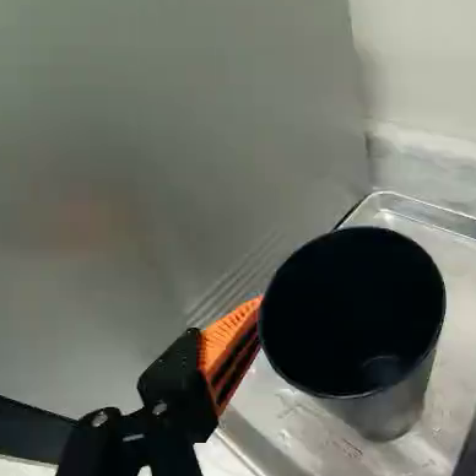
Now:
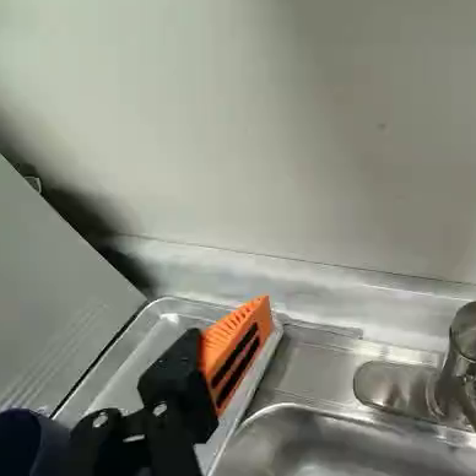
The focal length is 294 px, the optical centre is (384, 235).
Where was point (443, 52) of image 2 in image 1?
out of view
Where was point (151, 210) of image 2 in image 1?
[418, 76]
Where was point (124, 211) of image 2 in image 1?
[379, 79]
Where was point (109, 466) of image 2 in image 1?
on the gripper
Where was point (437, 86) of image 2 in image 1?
out of view
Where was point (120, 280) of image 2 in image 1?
[364, 154]
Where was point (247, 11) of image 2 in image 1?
out of view
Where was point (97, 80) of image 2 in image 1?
out of view
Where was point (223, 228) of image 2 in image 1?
out of view
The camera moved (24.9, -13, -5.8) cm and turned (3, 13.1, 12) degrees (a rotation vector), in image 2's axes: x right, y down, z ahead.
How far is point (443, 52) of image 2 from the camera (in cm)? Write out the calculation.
In image 1: out of view, so can't triangulate
Depth by eye ~ 20.6 cm
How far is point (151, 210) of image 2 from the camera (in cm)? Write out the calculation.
In image 1: (418, 76)
Lens distortion: small
Corrected for the turn = (418, 76) rotated by (-3, -13.1, -12) degrees = (319, 97)
Parallax in x = 319 - 151 = 168 px
Pixels from centre = 319 - 384 = -65 px
Depth = (focal length * move right - pixels from centre * move ahead) / parallax = (294 * 24.9 - (-65) * (-5.8)) / 168 = (7320.6 - 377) / 168 = 6943.6 / 168 = 41.3 cm
